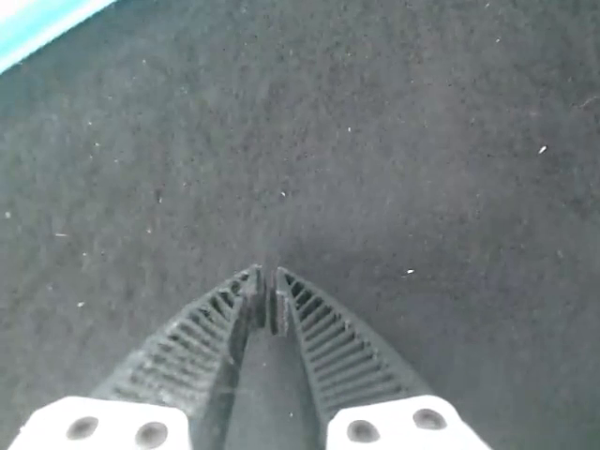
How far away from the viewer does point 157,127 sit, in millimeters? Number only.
140
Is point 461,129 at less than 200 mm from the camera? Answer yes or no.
yes
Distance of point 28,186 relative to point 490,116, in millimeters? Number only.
153
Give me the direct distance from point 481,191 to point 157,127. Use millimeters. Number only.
107
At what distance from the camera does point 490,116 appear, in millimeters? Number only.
139
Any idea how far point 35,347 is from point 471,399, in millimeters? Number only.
138
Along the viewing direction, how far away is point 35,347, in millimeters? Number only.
137
